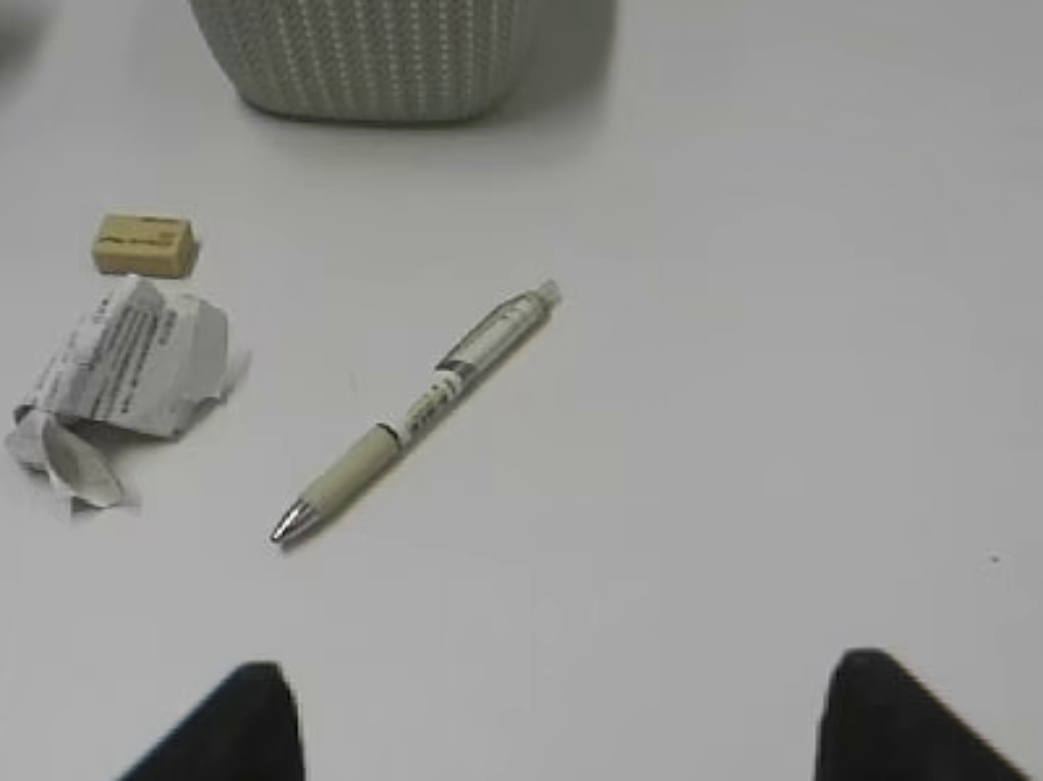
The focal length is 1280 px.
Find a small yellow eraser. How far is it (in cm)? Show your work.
Pixel: (137, 244)
Edge pixels: (95, 242), (197, 249)
Span in pixels = sqrt((197 - 95)**2 + (249 - 242)**2) = 102 px
Physical span ~ 3.6 cm
Distance = focal length * physical span / span in pixels = 1280 * 3.6 / 102 = 45.2 cm
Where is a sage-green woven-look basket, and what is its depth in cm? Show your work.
Pixel: (393, 16)
Edge pixels: (197, 16), (537, 16)
Span in pixels = 537 - 197 = 340 px
Physical span ~ 13.2 cm
Distance = focal length * physical span / span in pixels = 1280 * 13.2 / 340 = 49.7 cm
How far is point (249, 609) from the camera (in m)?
0.39
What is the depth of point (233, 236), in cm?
49.3
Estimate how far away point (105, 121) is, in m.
0.53
